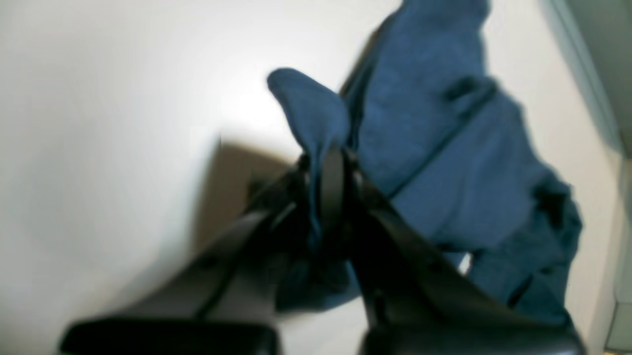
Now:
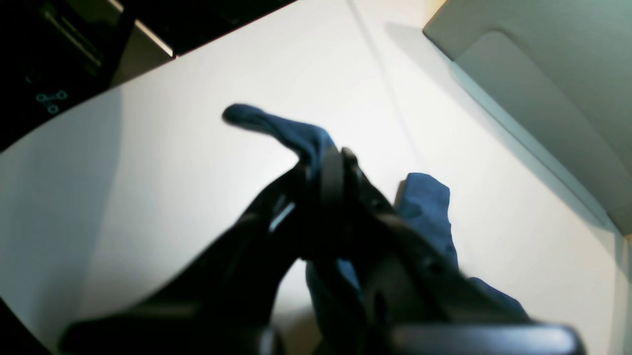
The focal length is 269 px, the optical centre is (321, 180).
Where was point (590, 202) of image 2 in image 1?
[608, 113]
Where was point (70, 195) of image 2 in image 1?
out of view
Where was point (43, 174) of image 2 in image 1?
out of view
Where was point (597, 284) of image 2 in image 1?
[595, 212]
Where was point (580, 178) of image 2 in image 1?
[606, 82]
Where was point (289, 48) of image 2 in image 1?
out of view
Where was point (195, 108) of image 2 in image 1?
out of view
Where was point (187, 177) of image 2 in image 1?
out of view
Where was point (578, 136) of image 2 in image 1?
[630, 19]
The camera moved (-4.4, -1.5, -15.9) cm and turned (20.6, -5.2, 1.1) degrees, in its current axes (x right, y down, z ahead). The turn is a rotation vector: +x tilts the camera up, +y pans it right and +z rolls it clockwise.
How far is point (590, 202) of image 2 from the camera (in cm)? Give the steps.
Match in image 1: (608, 113)
Lens distortion: too large to triangulate
Depth ≈ 62.3 cm
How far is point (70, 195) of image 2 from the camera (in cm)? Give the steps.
Match in image 1: out of view, so can't triangulate
Depth ≈ 24.8 cm
